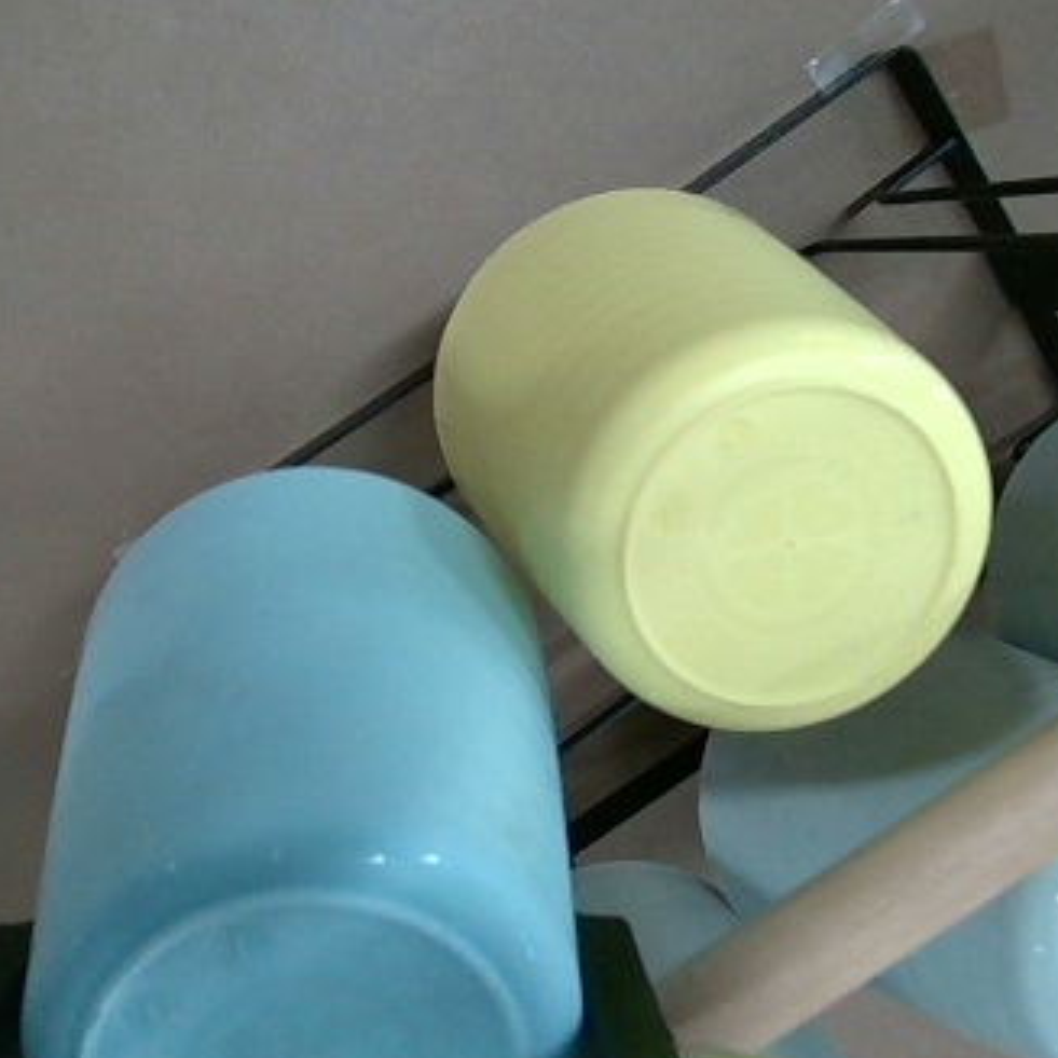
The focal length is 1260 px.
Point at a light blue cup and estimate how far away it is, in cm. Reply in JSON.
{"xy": [299, 1011], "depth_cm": 12.3}
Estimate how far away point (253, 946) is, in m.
0.121
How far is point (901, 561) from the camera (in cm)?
16.4
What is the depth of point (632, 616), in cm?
16.3
